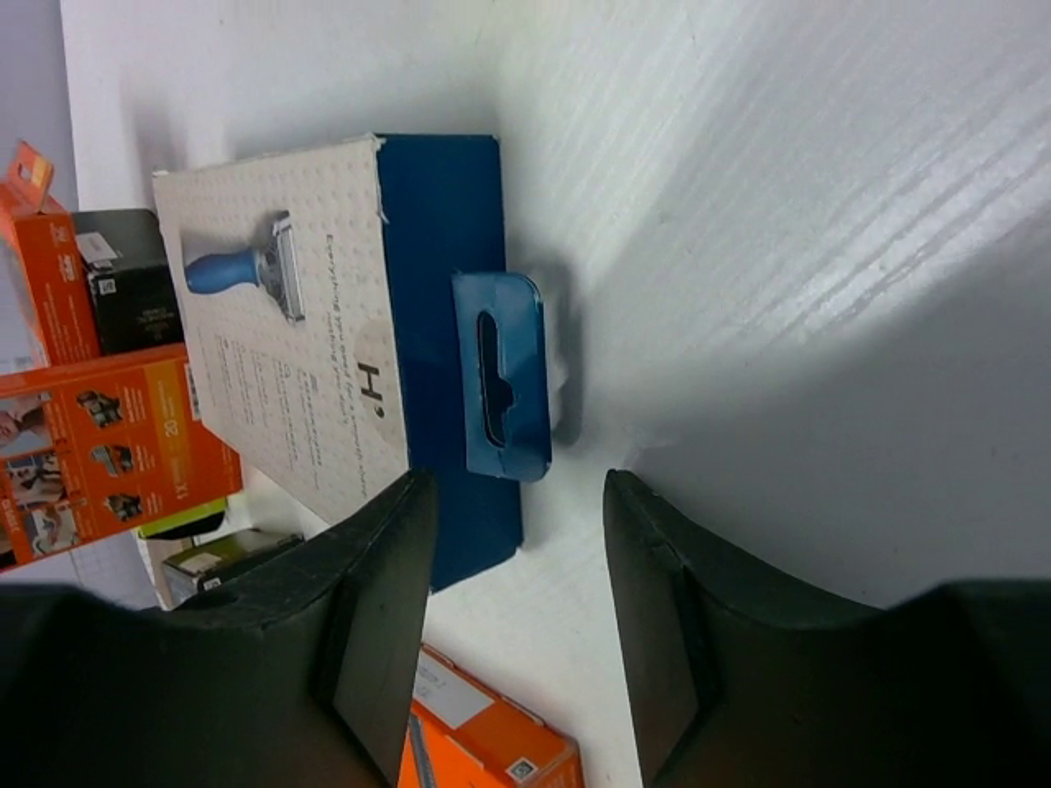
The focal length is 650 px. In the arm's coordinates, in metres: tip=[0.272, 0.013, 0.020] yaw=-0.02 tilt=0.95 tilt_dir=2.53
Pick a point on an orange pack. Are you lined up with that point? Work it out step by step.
Orange pack: at (107, 450)
Going straight down, the gripper lands at: (529, 464)
Error right in the image ≈ -0.262 m
Error up in the image ≈ -0.083 m (as if seen from straight overhead; perspective puts the point's pixel above the landing spot)
Image right, in the arm's axes = (cos(yaw), sin(yaw)) = (cos(-0.02), sin(-0.02)) = (1.000, -0.020)
Image up, in the arm's axes = (-sin(yaw), cos(yaw)) = (0.020, 1.000)
Move = error right * image right + error up * image up = -0.262 * (1.000, -0.020) + (-0.083) * (0.020, 1.000) = (-0.264, -0.078) m
Goal = tip + move = (0.272, 0.013) + (-0.264, -0.078) = (0.008, -0.065) m
Length of the move = sqrt((-0.264)^2 + (-0.078)^2) = 0.275 m
Lined up (within 0.02 m)? 0.275 >= 0.02, so no
